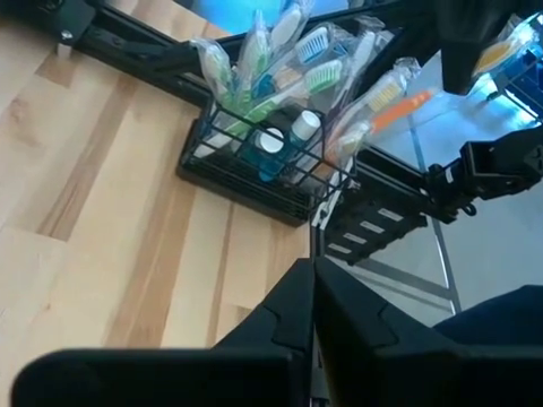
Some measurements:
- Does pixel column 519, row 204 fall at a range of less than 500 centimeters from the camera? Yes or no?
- Yes
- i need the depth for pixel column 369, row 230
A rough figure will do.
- 62 centimeters
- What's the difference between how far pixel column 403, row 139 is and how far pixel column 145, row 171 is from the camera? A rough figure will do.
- 227 centimeters
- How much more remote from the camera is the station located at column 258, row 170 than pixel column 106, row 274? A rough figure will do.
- 9 centimeters
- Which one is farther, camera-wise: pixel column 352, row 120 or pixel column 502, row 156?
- Pixel column 502, row 156
